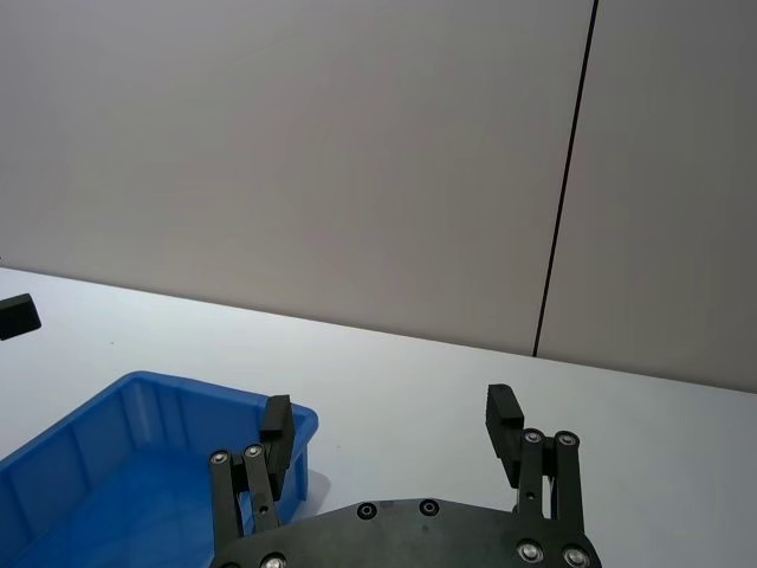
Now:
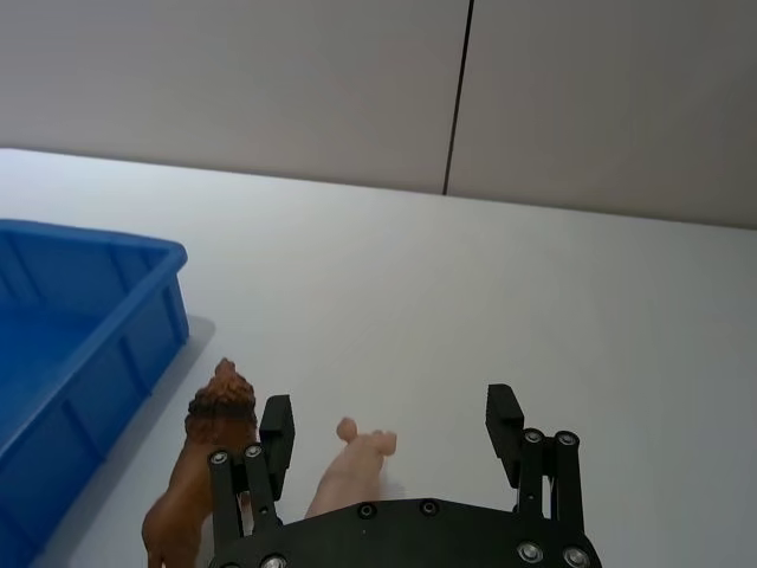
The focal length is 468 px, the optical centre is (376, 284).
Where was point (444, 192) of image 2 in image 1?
[534, 353]
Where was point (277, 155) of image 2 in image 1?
[381, 312]
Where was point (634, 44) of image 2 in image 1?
[717, 233]
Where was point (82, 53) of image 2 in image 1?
[232, 228]
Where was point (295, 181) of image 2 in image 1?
[395, 336]
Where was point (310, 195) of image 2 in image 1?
[410, 352]
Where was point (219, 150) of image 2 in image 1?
[330, 306]
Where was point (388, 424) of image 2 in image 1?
out of view
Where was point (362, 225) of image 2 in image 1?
[459, 385]
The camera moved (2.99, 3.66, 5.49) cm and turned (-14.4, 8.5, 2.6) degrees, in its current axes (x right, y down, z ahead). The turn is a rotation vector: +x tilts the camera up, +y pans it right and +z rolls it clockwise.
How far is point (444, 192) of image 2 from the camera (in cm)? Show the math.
In image 1: (534, 353)
Lens distortion: small
With the camera's turn undone = (534, 353) rotated by (14.4, -8.5, -2.6) degrees = (459, 229)
Shift in y = 229 - 192 = 37 px
Pixels from centre = 229 - 284 = -55 px
Depth = (focal length · move down - pixels from centre · move ahead) / shift = (468 · 3.66 - (-55) · 5.49) / 37 = (1712.88 - (-301.95)) / 37 = 2014.83 / 37 = 54.5 cm
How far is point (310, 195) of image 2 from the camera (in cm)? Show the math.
In image 1: (410, 352)
Lens distortion: small
With the camera's turn undone = (410, 352) rotated by (14.4, -8.5, -2.6) degrees = (340, 234)
Shift in y = 234 - 195 = 39 px
Pixels from centre = 234 - 284 = -50 px
Depth = (focal length · move down - pixels from centre · move ahead) / shift = (468 · 3.66 - (-50) · 5.49) / 39 = (1712.88 - (-274.5)) / 39 = 1987.38 / 39 = 51.0 cm
